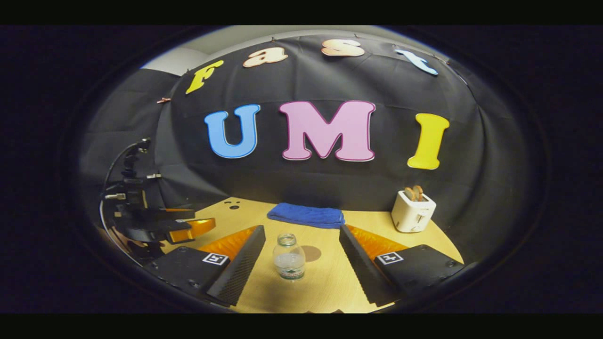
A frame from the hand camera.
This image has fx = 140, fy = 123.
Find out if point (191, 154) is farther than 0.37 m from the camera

Yes

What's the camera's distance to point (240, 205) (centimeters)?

The camera is 72.6 cm from point (240, 205).

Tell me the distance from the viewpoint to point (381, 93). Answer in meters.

Depth: 0.368 m.

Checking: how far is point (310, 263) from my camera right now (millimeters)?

It's roughly 367 mm from the lens.

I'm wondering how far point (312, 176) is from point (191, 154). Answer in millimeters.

roughly 654 mm

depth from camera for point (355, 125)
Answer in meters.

Its depth is about 0.471 m.

